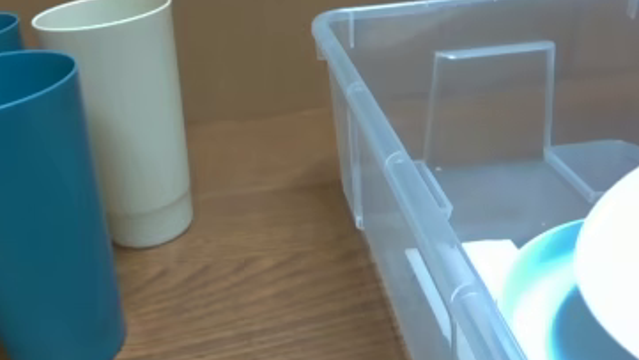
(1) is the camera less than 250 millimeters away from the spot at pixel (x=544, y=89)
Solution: nope
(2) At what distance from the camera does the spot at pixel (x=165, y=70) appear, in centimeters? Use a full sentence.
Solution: The estimated depth of the spot at pixel (x=165, y=70) from the camera is 36 centimeters.
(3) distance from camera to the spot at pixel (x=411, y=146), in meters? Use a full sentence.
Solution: Looking through the camera, the spot at pixel (x=411, y=146) is about 0.49 meters away.
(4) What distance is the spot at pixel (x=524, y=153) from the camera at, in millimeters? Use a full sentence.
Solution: The spot at pixel (x=524, y=153) sits 498 millimeters from the camera.
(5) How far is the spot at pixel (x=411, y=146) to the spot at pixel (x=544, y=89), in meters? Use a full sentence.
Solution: The 3D distance between the spot at pixel (x=411, y=146) and the spot at pixel (x=544, y=89) comes to 0.11 meters.
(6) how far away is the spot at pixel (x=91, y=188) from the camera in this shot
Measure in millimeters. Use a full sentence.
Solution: Looking through the camera, the spot at pixel (x=91, y=188) is about 275 millimeters away.
